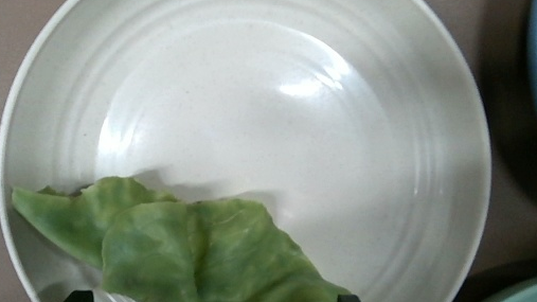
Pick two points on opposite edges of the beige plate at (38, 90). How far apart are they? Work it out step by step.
True span ~ 19.0 cm
Edge pixels: (5, 108), (488, 148)
Span in the image = sqrt((488 - 5)**2 + (148 - 108)**2) = 485 px
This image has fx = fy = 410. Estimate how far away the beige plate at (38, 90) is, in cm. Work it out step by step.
Depth = focal length * true span / span in the image = 410 * 19.0 / 485 = 16.1 cm
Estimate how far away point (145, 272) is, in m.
0.151
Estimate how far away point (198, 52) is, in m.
0.175
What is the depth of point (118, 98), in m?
0.175
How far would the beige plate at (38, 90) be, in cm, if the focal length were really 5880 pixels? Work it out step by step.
Depth = focal length * true span / span in the image = 5880 * 19.0 / 485 = 230.4 cm
